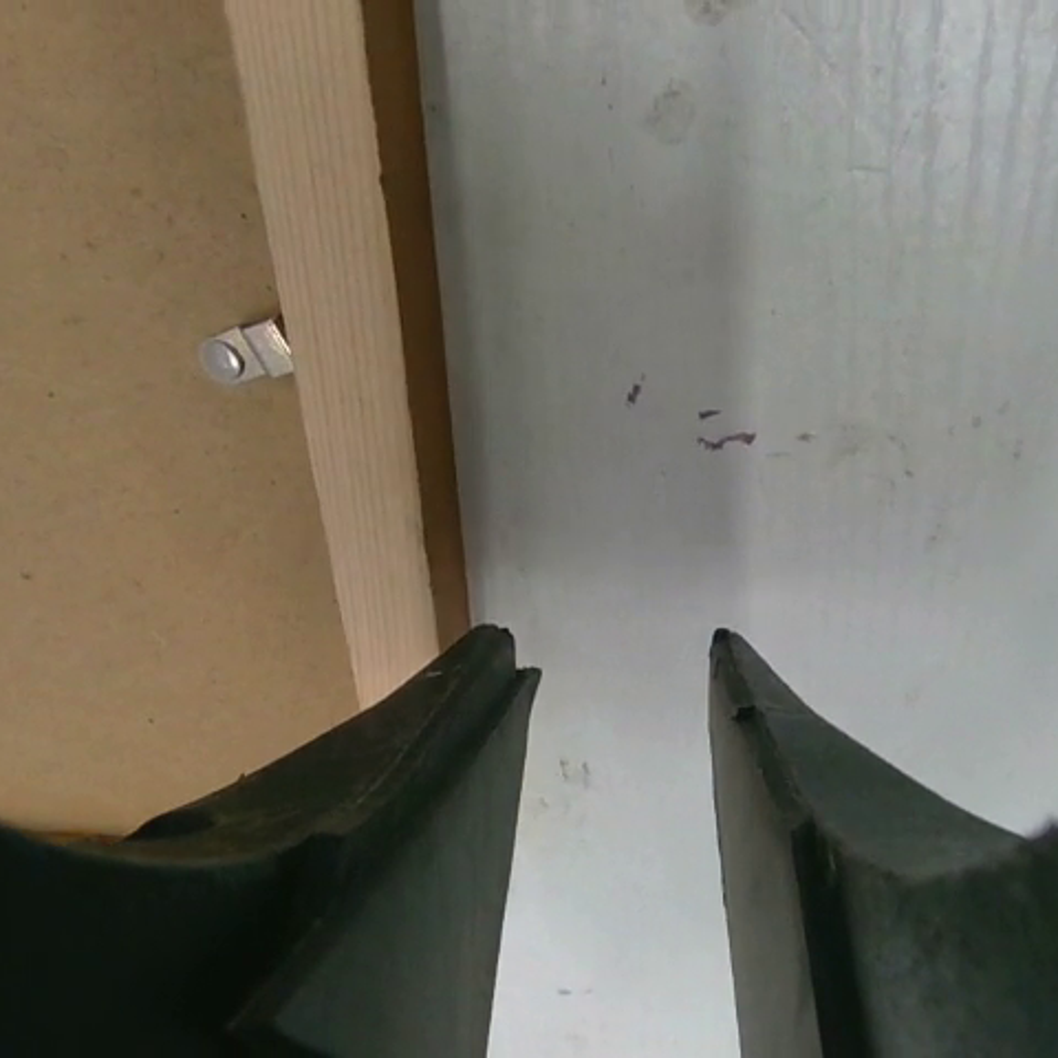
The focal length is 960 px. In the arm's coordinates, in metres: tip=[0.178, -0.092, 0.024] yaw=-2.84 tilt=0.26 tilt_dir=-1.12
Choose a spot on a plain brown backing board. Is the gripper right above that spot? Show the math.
Plain brown backing board: at (27, 629)
Spot straight below the gripper: (618, 576)
Offset right in the picture ≈ -0.112 m
Offset up in the picture ≈ -0.017 m
Picture right, in the arm's axes = (cos(yaw), sin(yaw)) = (cos(-2.84), sin(-2.84)) = (-0.955, -0.297)
Picture up, in the arm's axes = (-sin(yaw), cos(yaw)) = (0.297, -0.955)
Move = offset right × picture right + offset up × picture up = -0.112 × (-0.955, -0.297) + (-0.017) × (0.297, -0.955) = (0.102, 0.049) m
Goal = tip + move = (0.178, -0.092) + (0.102, 0.049) = (0.280, -0.043) m
Distance to move = √(0.102² + 0.049²) = 0.113 m
Lined up (within 0.02 m)? 0.113 ≥ 0.02, so no
